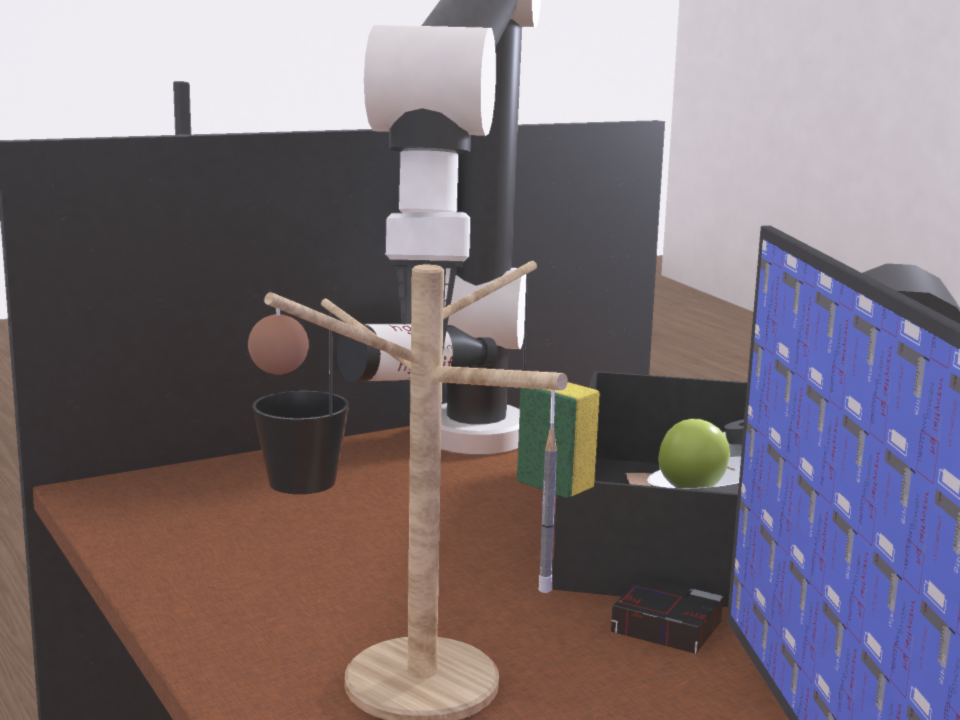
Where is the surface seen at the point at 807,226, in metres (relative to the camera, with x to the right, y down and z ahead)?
(1.360, -0.554, 5.324)

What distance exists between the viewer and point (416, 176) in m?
1.263

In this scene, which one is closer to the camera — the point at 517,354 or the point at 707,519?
the point at 707,519

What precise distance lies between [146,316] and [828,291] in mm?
985

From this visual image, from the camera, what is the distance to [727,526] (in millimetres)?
1258

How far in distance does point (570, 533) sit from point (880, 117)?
13.095 ft

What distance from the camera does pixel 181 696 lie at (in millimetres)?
1092

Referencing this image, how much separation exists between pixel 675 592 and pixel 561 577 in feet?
0.400

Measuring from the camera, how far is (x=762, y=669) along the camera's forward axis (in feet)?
3.050

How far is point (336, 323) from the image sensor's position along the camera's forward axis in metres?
0.951

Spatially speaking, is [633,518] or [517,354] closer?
[633,518]

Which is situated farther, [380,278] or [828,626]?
[380,278]

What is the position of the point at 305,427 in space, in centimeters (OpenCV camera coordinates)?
(-15.3, 5.9, 112.7)

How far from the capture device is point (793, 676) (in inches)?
34.07

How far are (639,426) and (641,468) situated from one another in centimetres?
5.5

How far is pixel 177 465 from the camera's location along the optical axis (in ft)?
5.331

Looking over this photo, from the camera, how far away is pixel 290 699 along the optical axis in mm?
1092

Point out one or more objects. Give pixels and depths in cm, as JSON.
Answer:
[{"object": "cup", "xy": [301, 441], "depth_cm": 113.2}, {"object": "sponge", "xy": [568, 437], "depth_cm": 111.6}]
